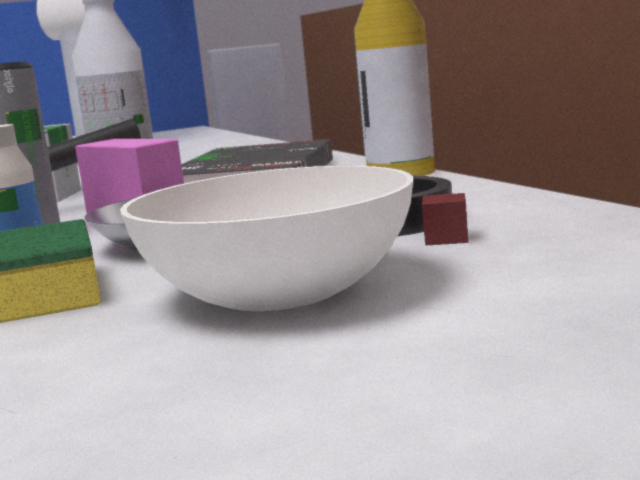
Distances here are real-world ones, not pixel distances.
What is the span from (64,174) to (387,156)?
331 mm

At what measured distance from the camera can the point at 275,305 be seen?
0.398 meters

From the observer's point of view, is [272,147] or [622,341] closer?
[622,341]

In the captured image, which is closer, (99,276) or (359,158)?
(99,276)

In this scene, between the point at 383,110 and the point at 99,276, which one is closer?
the point at 99,276

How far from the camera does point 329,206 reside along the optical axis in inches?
19.27

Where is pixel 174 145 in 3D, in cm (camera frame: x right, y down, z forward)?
(-11.5, -7.4, 66.0)

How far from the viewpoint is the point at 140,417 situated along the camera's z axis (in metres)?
0.302

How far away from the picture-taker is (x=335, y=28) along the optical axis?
1.477 metres

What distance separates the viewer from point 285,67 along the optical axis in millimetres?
4007

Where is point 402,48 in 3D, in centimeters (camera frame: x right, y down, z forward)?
(7.2, -16.6, 72.7)

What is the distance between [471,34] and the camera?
1089 mm

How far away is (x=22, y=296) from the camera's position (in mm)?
435

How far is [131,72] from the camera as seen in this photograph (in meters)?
0.800

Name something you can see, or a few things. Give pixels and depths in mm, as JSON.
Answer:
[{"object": "bowl", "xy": [271, 246], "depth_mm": 363}]

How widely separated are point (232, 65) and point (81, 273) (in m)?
1.687

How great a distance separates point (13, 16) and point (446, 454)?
135.2cm

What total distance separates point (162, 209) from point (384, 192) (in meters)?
0.123
